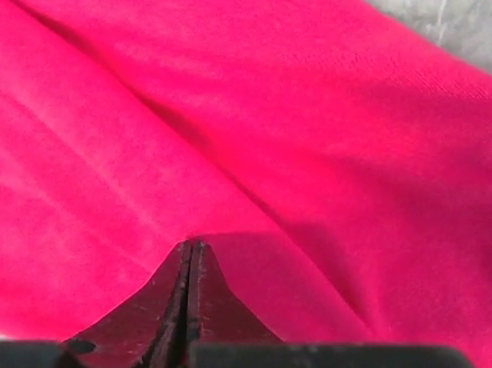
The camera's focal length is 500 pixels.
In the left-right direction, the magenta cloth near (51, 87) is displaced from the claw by 4.3 cm left.
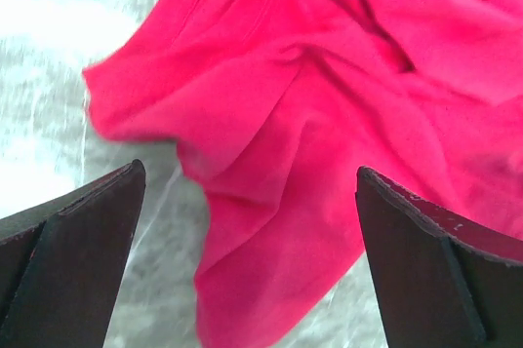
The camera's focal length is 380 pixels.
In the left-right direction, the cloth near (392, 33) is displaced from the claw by 7.7 cm right.
